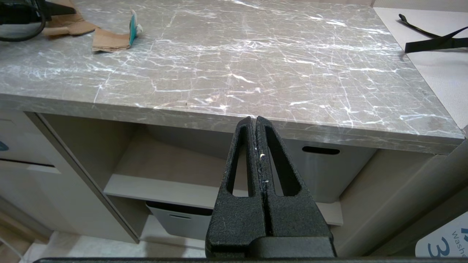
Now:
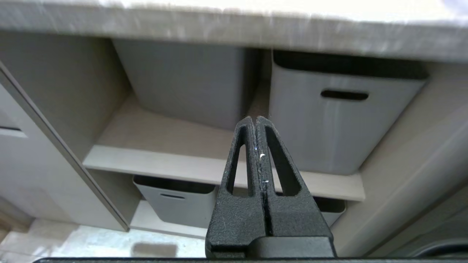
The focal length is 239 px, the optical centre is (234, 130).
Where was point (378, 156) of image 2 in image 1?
[354, 190]
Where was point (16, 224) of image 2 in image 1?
[37, 236]
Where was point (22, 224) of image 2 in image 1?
[43, 236]
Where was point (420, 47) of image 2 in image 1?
[364, 140]
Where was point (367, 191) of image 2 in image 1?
[344, 218]
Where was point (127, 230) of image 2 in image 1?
[137, 242]
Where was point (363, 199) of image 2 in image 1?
[342, 224]
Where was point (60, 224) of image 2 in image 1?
[76, 237]
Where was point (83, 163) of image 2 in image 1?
[104, 191]
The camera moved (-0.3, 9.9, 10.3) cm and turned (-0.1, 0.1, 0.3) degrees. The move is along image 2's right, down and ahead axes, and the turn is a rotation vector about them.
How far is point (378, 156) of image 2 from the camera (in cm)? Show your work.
In image 1: (354, 190)
Lens distortion: small
Corrected for the turn = (354, 190) rotated by (0.1, -0.1, -0.3) degrees = (354, 189)
Shift in y = 189 − 156 = 33 px
Pixels from centre = 189 − 130 = 59 px
Depth = (focal length × move down − pixels from centre × move ahead) ÷ shift = (239 × 9.9 − 59 × 10.3) ÷ 33 = (2366.1 − 607.7) ÷ 33 = 1758.4 ÷ 33 = 53.3 cm
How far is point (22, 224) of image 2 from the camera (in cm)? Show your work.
In image 1: (43, 236)
Lens distortion: small
Corrected for the turn = (43, 236) rotated by (0.1, -0.1, -0.3) degrees = (43, 237)
Shift in x = 43 − 22 = 21 px
Pixels from centre = 43 − 234 = -191 px
Depth = (focal length × move right − pixels from centre × move ahead) ÷ shift = (239 × (-0.3) − (-191) × 10.3) ÷ 21 = (-71.7 − (-1967.3)) ÷ 21 = 1895.6 ÷ 21 = 90.3 cm
